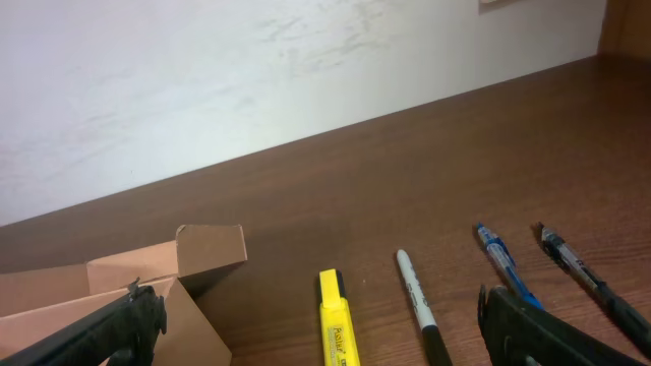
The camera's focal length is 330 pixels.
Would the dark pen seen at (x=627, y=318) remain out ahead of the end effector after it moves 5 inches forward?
no
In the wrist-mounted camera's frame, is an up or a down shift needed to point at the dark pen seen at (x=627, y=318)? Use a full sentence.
To line up on the dark pen seen at (x=627, y=318), the camera view shows the gripper should go down.
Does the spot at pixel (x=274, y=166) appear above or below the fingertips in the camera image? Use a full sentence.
The spot at pixel (x=274, y=166) appears above the fingertips in the camera image.
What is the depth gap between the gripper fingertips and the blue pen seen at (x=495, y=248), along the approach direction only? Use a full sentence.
Ignoring sideways offset, the blue pen seen at (x=495, y=248) is ahead of the fingertips along the gripper's axis by 6.7 inches.
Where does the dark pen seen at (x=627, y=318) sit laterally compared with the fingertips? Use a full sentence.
The TCP must translate sideways to align with the dark pen seen at (x=627, y=318), by 8.0 inches right.
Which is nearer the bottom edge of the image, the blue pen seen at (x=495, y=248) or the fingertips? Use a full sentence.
The fingertips are nearer the bottom of the image than the blue pen seen at (x=495, y=248).
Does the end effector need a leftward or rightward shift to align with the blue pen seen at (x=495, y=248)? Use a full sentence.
Relative to the end effector, the blue pen seen at (x=495, y=248) falls on the right.
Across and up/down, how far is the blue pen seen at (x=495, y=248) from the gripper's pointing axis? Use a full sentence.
The in-plane displacement from the gripper axis to the blue pen seen at (x=495, y=248) amounts to 6.0 inches right and 4.1 inches down.
